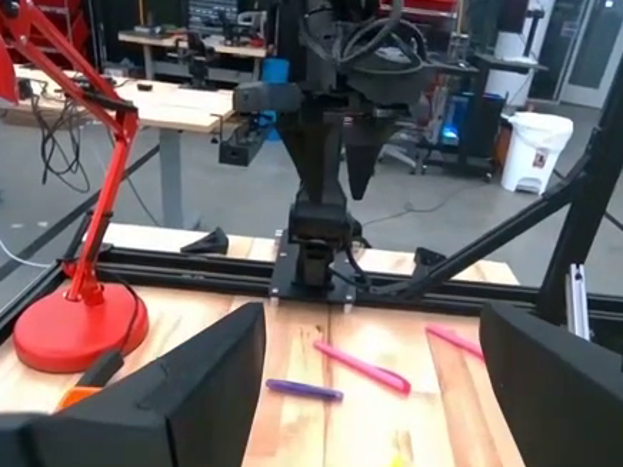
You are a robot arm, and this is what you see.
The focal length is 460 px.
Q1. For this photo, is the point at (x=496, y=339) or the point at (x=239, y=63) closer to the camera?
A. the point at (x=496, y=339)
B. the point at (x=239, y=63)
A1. A

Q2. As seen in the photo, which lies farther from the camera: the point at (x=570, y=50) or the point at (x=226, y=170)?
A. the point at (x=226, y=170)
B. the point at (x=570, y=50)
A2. B

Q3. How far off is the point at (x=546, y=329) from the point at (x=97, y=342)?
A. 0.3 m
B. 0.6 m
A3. B

